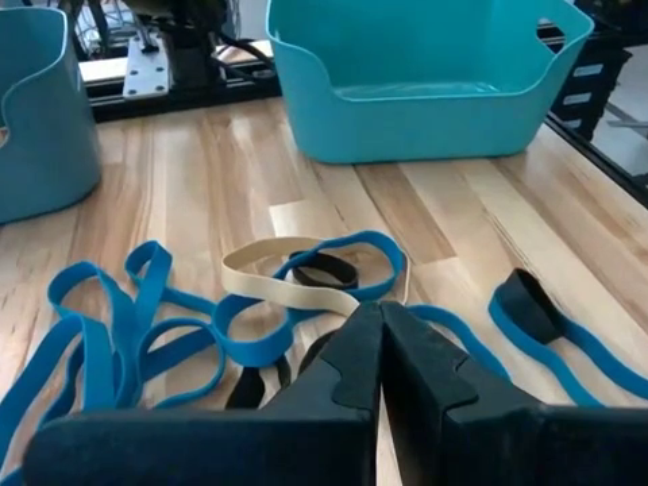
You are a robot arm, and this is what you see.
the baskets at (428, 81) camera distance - 52.8 cm
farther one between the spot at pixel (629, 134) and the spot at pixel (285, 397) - the spot at pixel (629, 134)
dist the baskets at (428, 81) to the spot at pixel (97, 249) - 40.6 cm
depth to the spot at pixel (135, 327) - 28.1 cm
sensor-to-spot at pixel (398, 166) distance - 42.3 cm
